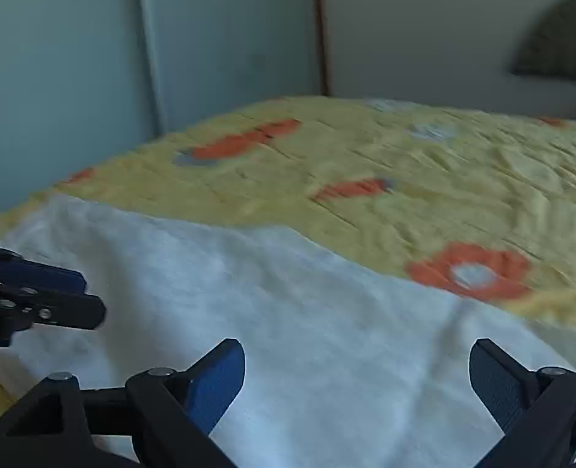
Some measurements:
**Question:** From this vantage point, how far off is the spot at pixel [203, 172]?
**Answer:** 0.605 m

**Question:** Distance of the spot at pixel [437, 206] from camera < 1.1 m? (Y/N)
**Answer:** Y

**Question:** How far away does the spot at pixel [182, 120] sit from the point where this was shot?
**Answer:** 1.263 m

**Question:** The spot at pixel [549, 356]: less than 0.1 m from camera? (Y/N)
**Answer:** N

